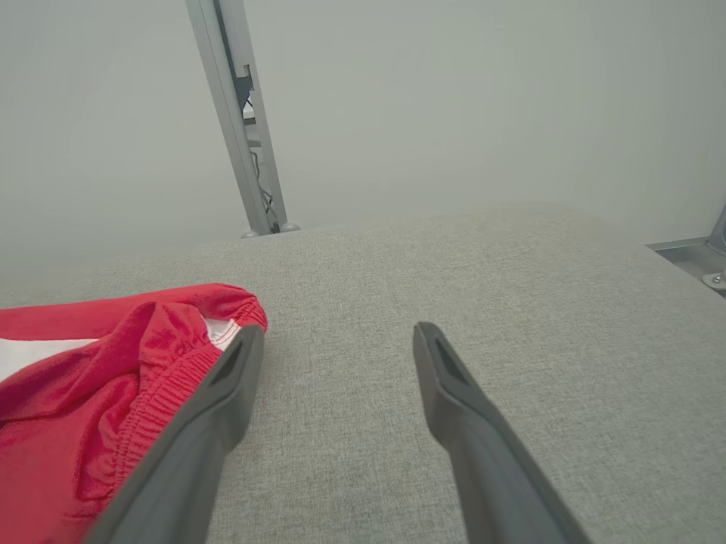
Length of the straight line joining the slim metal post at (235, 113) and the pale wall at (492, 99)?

0.428 meters.

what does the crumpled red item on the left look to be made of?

Soft fabric

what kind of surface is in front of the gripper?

It's a flat, plain grey surface with a fine, fabric-like texture.

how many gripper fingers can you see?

Two

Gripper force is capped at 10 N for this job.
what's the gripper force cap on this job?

The gripper force is capped at 10 N.

